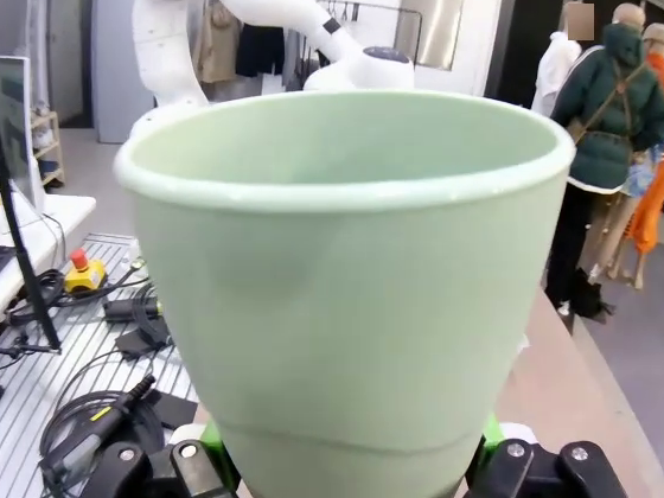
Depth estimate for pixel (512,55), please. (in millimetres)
about 3730 millimetres
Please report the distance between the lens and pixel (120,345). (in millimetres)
about 738 millimetres
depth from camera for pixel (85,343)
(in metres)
about 0.742 metres
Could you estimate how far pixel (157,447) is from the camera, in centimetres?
about 56.6 centimetres
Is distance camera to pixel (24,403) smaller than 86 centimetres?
yes
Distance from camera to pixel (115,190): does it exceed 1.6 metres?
yes
